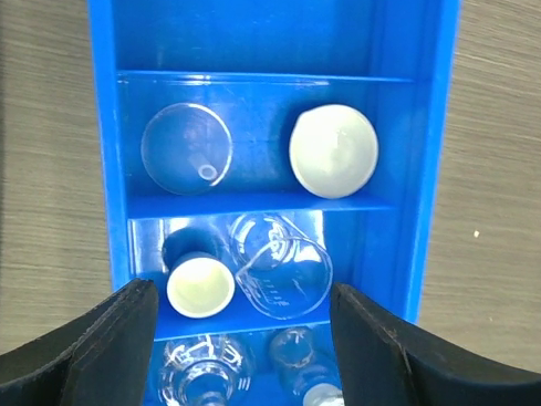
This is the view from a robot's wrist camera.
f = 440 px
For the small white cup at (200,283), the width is 4.6 centimeters.
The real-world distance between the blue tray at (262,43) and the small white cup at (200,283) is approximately 17.2 centimeters.
